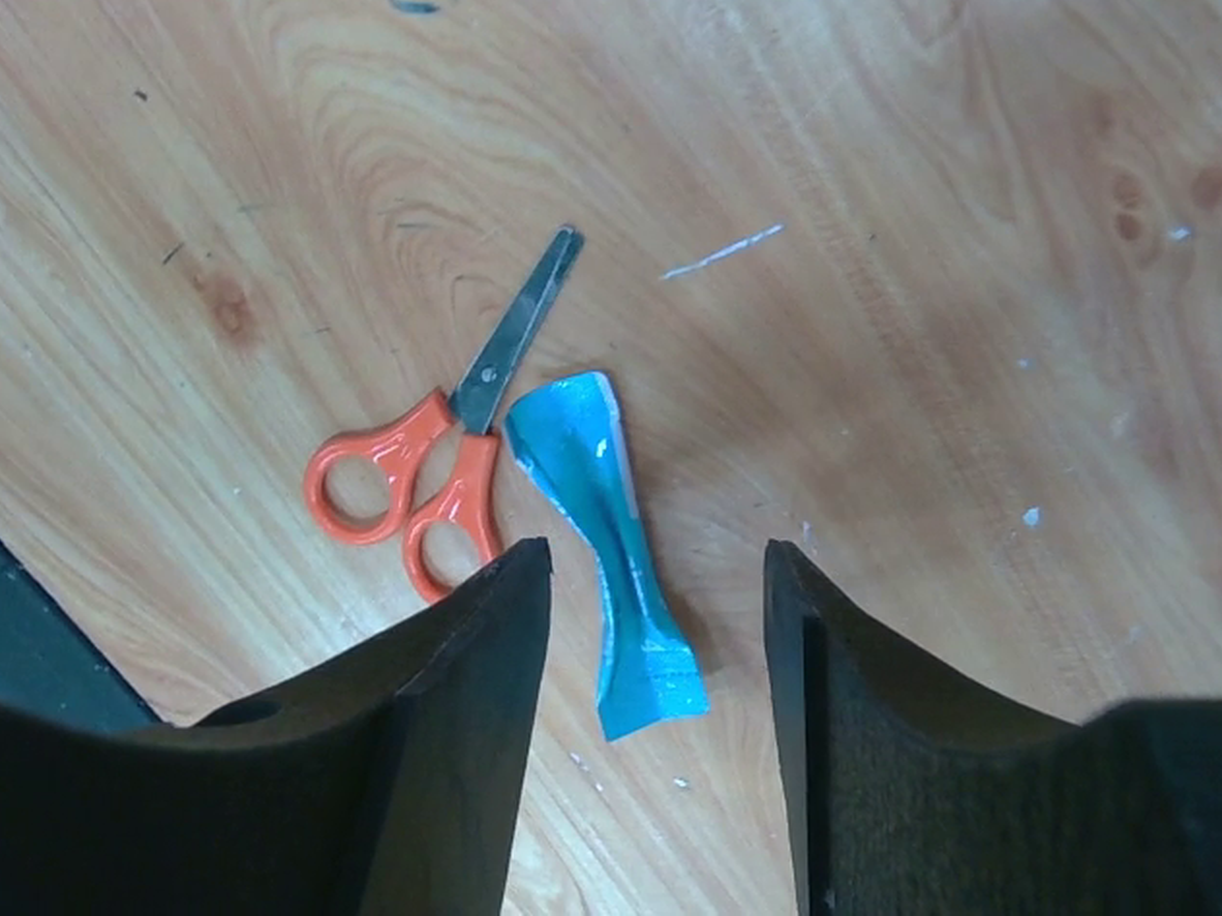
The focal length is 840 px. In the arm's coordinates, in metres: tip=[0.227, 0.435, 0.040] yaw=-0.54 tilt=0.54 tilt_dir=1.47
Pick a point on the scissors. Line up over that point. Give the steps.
Scissors: pixel (396, 446)
Spot straight below the gripper: (677, 515)
Error right in the image ≈ -0.060 m
Error up in the image ≈ 0.010 m
Image right, in the arm's axes = (cos(yaw), sin(yaw)) = (cos(-0.54), sin(-0.54)) = (0.858, -0.514)
Image up, in the arm's axes = (-sin(yaw), cos(yaw)) = (0.514, 0.858)
Move = error right * image right + error up * image up = -0.060 * (0.858, -0.514) + 0.010 * (0.514, 0.858) = (-0.046, 0.039) m
New position = tip + move = (0.227, 0.435) + (-0.046, 0.039) = (0.181, 0.474) m
Length of the move = sqrt((-0.046)^2 + 0.039^2) = 0.060 m
Lined up to begin with (within 0.02 m)? 0.060 >= 0.02, so no
